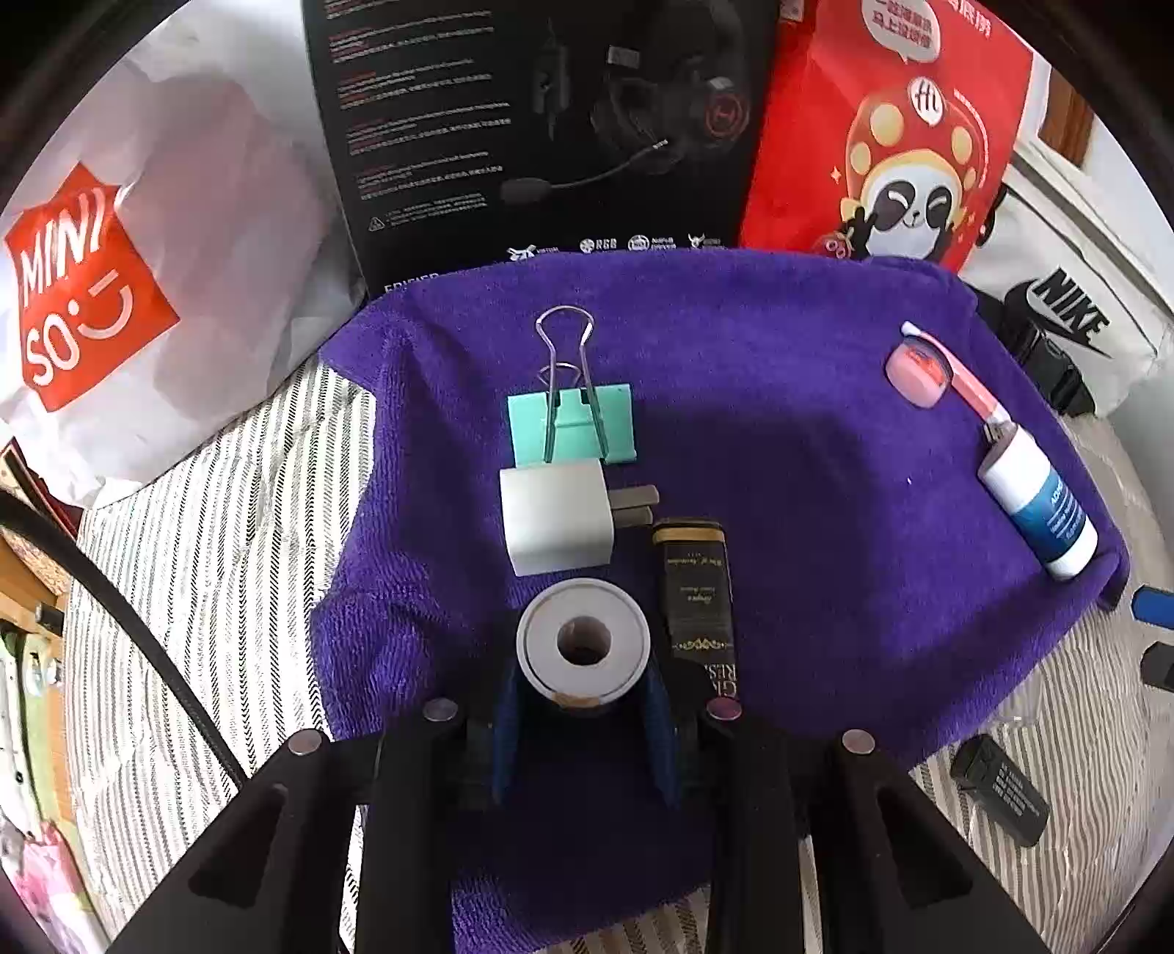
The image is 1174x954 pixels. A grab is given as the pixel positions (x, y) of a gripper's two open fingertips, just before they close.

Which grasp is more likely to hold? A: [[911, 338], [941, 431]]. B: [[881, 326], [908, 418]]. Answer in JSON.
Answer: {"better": "A", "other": "slips"}

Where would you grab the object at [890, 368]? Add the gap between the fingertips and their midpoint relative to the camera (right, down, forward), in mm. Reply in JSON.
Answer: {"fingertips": [[883, 326], [951, 440]], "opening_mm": 82, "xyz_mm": [176, -69, 180]}

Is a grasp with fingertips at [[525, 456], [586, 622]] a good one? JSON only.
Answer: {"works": true}

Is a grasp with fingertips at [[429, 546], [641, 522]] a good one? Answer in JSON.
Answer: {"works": false, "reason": "blocked"}

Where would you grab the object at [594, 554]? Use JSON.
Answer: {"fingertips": [[550, 454], [566, 618]]}

